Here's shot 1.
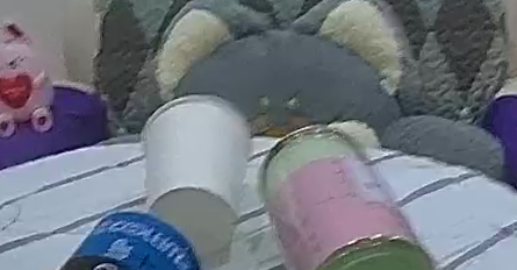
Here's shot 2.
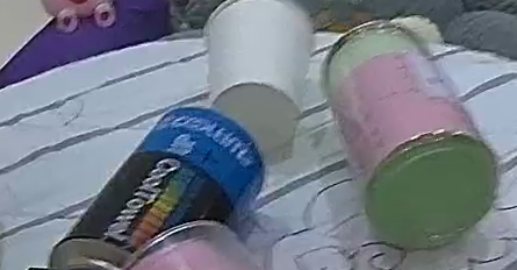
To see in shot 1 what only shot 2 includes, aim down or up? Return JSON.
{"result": "down"}
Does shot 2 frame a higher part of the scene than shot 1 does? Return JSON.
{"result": "no"}
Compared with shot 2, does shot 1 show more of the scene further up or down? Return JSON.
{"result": "up"}
